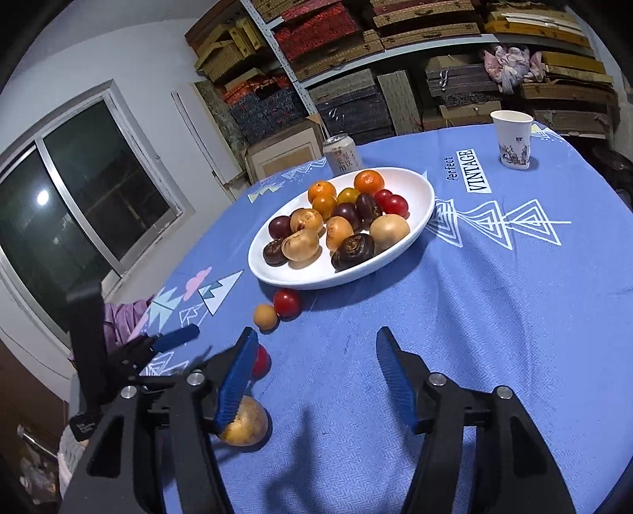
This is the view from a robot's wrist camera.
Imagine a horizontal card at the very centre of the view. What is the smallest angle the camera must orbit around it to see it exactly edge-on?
Approx. 34°

